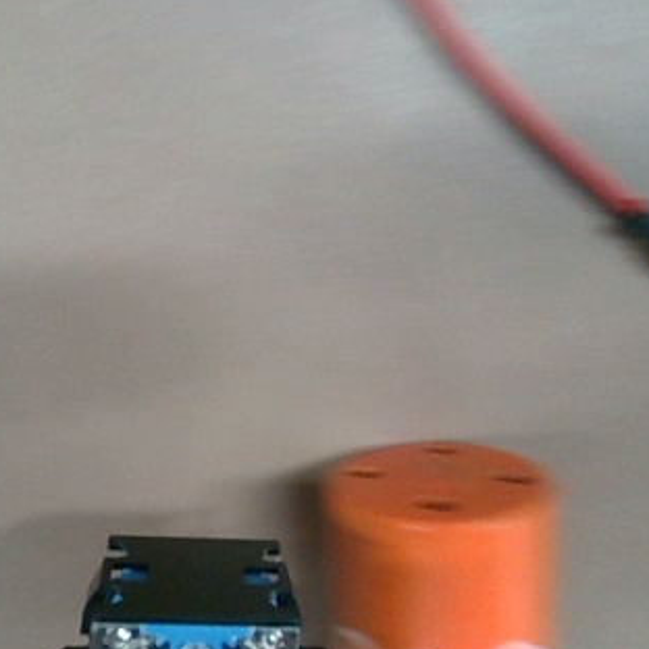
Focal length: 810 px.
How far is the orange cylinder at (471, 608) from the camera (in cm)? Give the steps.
True size: about 4.6 cm
Edge pixels: (329, 619), (553, 603)
Size in the image = sqrt((553 - 329)^2 + (619 - 603)^2) = 225 px
Distance = focal length * true size / size in the image = 810 * 4.6 / 225 = 16.6 cm
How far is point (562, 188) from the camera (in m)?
0.175
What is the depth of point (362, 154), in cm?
16.8
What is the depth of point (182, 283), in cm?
17.1
